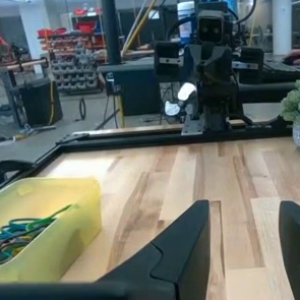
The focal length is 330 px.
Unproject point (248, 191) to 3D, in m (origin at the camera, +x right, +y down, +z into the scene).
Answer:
(0.119, 0.050, 0.383)

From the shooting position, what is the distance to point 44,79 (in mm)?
3609

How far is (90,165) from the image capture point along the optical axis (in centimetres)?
52.4

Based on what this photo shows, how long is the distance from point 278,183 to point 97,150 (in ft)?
1.00

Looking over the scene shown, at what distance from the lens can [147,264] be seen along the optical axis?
0.07 meters

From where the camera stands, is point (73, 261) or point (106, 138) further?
point (106, 138)

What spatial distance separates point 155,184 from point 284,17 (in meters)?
3.30

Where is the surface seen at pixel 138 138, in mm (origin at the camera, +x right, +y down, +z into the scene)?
(-16, -19, 571)

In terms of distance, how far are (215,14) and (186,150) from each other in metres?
0.20

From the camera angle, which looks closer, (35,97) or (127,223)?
(127,223)

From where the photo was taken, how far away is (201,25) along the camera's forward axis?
477 millimetres

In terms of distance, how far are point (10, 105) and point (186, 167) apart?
136.75 inches

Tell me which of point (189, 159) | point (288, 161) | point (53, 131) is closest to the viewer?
point (288, 161)

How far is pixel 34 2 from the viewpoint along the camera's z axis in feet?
12.52

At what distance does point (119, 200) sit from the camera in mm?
418

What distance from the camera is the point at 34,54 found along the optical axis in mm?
3910

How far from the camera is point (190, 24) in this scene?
52.0cm

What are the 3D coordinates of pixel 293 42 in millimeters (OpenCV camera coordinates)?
(1455, -1108, 3173)

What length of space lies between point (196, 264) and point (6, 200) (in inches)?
13.90

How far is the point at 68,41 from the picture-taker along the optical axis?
147.78 inches

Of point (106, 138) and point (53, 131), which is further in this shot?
point (53, 131)

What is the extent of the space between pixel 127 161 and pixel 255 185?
0.21 meters

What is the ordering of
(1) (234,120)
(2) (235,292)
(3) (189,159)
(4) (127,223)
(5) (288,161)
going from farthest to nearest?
(1) (234,120)
(3) (189,159)
(5) (288,161)
(4) (127,223)
(2) (235,292)
